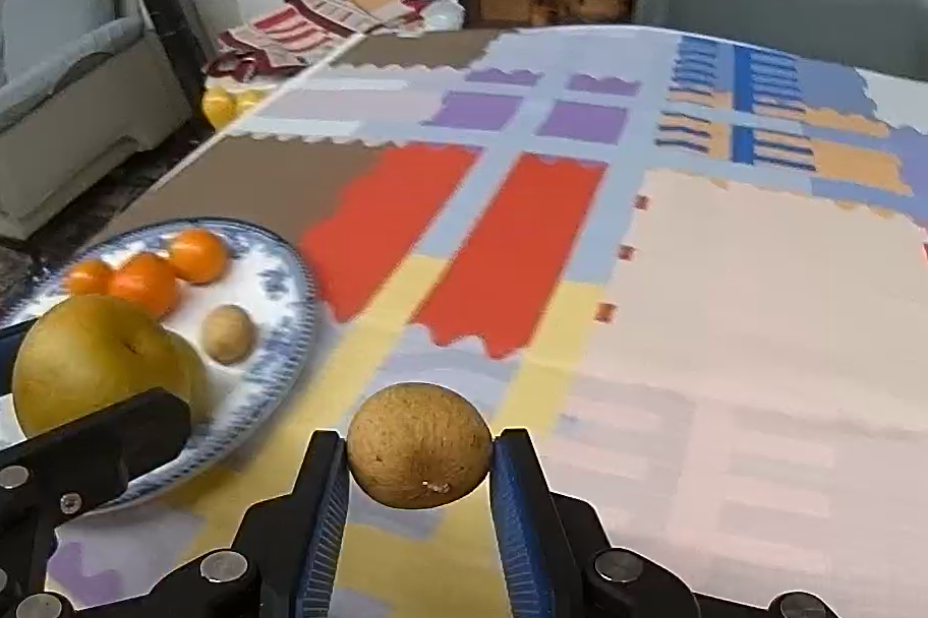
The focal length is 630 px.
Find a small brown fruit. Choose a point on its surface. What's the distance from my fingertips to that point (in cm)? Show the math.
Where the fingertips would meet: pixel (424, 454), depth ~ 12.9 cm
Small brown fruit: pixel (417, 444), depth ~ 10.9 cm
Forward = object depth - fingertip depth = 10.9 - 12.9 = -2.0 cm
Right of the fingertips ~ -0.1 cm
Down from the fingertips ~ -0.8 cm
Straight-line distance = sqrt(forward**2 + right**2 + down**2) = sqrt((-2.0)**2 + (-0.1)**2 + (-0.8)**2) = 2.2 cm
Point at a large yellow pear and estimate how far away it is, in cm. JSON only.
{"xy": [90, 353], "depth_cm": 13.7}
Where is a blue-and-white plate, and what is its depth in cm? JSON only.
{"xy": [270, 284], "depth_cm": 32.7}
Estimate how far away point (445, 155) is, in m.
0.425
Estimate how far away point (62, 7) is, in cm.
183.5
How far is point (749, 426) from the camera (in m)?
0.224
